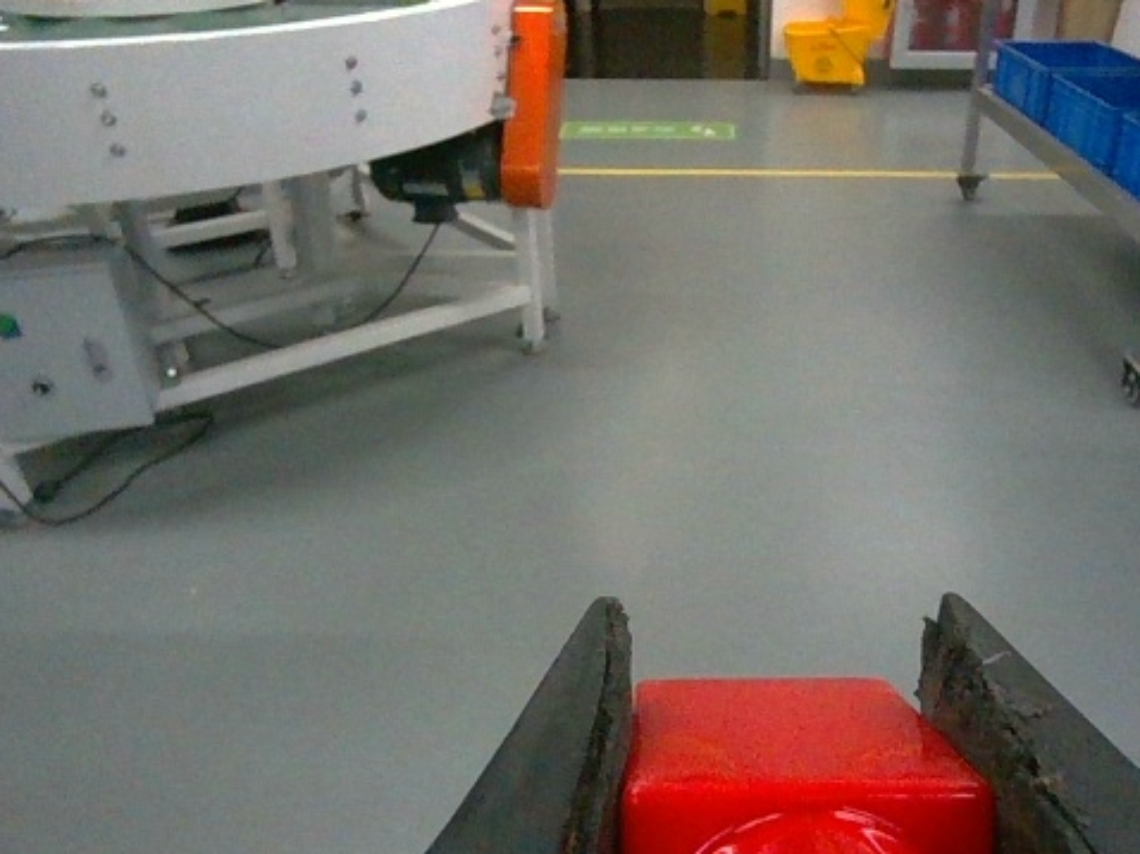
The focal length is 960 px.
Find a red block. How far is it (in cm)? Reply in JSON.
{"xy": [809, 831], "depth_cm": 7.6}
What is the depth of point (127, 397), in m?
1.76
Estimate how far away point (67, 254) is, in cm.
165.9
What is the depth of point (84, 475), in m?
1.95
